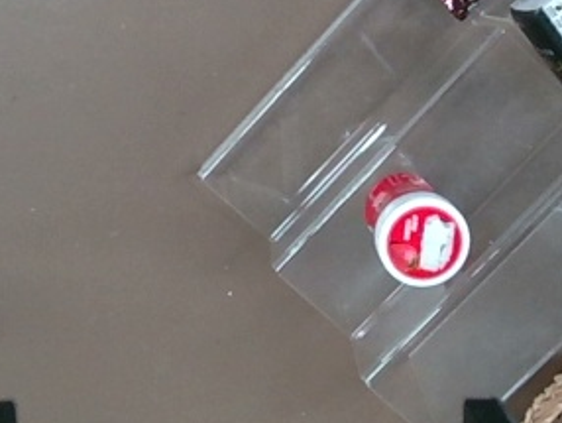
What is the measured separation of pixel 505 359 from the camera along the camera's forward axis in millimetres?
555

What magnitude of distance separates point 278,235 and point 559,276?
0.670 ft

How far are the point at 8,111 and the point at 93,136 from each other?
6.6 centimetres

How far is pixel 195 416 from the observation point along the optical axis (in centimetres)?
65.1

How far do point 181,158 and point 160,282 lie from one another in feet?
0.331

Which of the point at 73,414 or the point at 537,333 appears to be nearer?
the point at 537,333

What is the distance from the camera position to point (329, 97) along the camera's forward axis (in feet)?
1.909

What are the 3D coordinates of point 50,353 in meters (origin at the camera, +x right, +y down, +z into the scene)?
(-0.184, 0.112, 0.641)

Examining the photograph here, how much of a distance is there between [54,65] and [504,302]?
0.370 metres

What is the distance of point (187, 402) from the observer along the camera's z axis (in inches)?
25.52

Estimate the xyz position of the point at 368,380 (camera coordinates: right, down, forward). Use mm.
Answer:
(59, 113, 536)

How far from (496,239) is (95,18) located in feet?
1.122

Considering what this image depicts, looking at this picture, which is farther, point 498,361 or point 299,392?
point 299,392

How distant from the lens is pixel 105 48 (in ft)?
1.895

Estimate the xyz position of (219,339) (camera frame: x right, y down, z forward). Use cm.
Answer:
(-4.9, 10.1, 63.4)

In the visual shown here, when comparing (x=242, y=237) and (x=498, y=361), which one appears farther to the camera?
(x=242, y=237)

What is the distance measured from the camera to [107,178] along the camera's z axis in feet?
1.979

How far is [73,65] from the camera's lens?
1.909 ft

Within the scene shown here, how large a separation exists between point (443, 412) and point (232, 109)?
0.885 ft

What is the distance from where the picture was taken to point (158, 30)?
0.573 m

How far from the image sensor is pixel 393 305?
55.9 centimetres
